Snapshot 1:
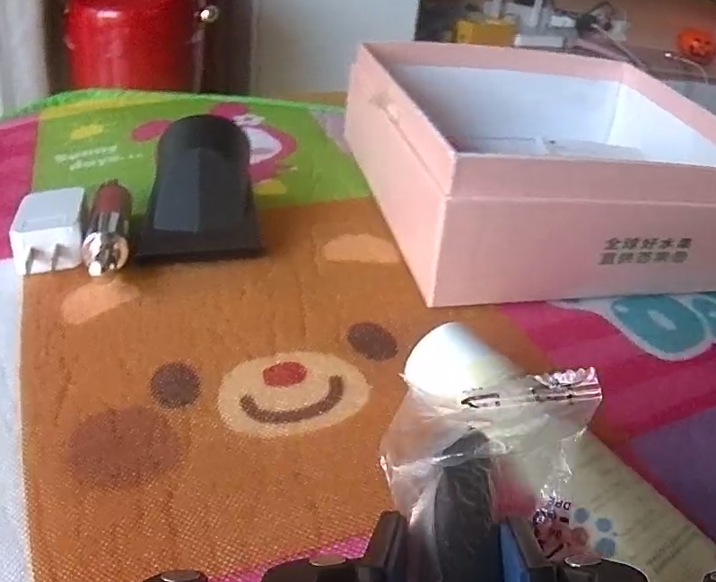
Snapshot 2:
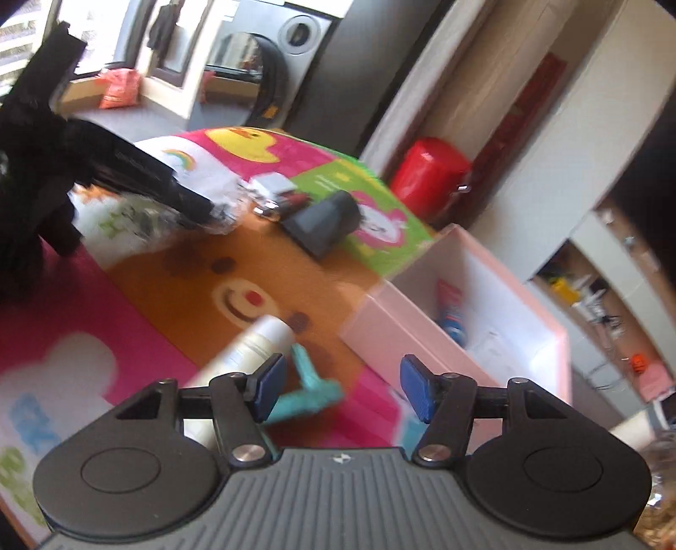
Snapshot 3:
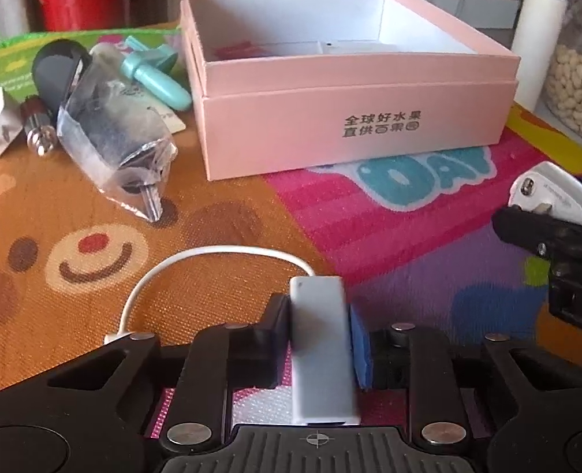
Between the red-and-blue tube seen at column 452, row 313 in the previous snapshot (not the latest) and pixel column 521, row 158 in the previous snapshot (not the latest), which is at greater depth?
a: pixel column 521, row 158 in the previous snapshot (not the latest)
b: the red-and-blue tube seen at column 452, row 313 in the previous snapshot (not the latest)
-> a: pixel column 521, row 158 in the previous snapshot (not the latest)
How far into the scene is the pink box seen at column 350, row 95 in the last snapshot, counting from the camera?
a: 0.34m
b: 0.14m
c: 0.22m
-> c: 0.22m
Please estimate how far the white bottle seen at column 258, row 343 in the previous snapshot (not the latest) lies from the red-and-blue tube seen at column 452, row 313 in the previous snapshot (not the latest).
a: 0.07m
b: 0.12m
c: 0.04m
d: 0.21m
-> d: 0.21m
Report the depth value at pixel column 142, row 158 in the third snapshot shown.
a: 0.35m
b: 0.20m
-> b: 0.20m
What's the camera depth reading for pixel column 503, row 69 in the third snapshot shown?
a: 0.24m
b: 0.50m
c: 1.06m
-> a: 0.24m
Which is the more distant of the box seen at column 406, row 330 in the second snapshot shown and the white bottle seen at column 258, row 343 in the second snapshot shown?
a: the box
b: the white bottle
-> a: the box
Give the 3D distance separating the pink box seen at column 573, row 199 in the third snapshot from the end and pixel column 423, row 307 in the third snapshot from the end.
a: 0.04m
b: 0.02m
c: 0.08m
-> c: 0.08m
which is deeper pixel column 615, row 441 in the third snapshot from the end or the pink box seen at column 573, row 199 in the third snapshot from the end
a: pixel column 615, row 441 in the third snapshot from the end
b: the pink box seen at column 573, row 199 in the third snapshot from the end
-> b: the pink box seen at column 573, row 199 in the third snapshot from the end
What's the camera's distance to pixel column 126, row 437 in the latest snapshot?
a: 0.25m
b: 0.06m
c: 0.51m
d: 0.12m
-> b: 0.06m
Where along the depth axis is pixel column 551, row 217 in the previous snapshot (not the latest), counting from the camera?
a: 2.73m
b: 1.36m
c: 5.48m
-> b: 1.36m
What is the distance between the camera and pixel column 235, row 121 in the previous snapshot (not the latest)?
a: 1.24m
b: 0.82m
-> a: 1.24m
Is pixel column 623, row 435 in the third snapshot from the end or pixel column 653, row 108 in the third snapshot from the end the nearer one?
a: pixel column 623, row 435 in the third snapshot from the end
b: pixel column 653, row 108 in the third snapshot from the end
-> a: pixel column 623, row 435 in the third snapshot from the end
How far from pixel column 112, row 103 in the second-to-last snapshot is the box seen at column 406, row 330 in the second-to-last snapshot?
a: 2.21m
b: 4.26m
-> a: 2.21m
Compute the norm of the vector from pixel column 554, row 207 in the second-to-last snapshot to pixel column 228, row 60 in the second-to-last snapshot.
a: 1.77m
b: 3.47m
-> a: 1.77m
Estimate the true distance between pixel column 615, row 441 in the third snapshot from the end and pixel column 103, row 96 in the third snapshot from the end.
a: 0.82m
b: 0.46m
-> b: 0.46m
